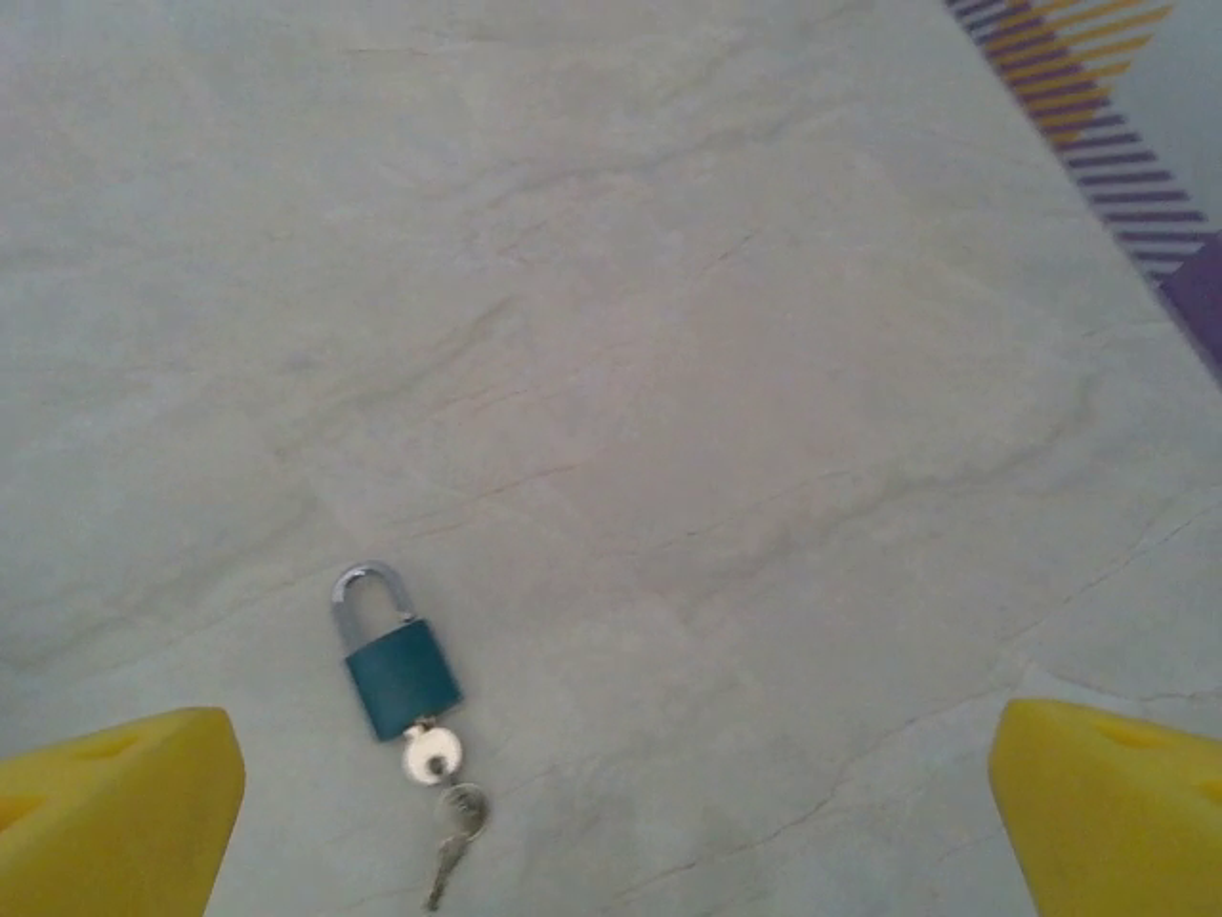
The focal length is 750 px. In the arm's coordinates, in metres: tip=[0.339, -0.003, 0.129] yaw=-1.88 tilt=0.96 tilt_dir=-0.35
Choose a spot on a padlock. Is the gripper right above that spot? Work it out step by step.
Padlock: pixel (401, 669)
Where the gripper would land: (591, 810)
Gap right in the image ≈ -0.051 m
Gap up in the image ≈ 0.033 m
Image right, in the arm's axes = (cos(yaw), sin(yaw)) = (cos(-1.88), sin(-1.88)) = (-0.304, -0.953)
Image up, in the arm's axes = (-sin(yaw), cos(yaw)) = (0.953, -0.304)
Move = gap right · image right + gap up · image up = -0.051 · (-0.304, -0.953) + 0.033 · (0.953, -0.304) = (0.047, 0.039) m
New position = tip + move = (0.339, -0.003) + (0.047, 0.039) = (0.386, 0.036) m
Distance to move = √(0.047² + 0.039²) = 0.061 m
Lined up (within 0.02 m)? 0.061 ≥ 0.02, so no
